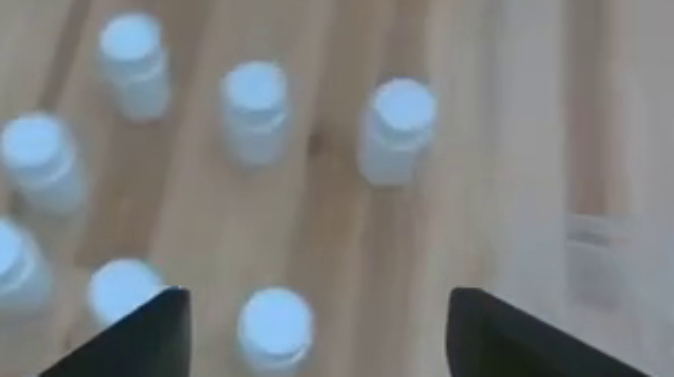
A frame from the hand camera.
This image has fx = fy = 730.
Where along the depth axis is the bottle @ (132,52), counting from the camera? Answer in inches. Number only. 17.6
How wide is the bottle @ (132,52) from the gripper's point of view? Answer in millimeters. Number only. 39
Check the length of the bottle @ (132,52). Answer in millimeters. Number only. 73
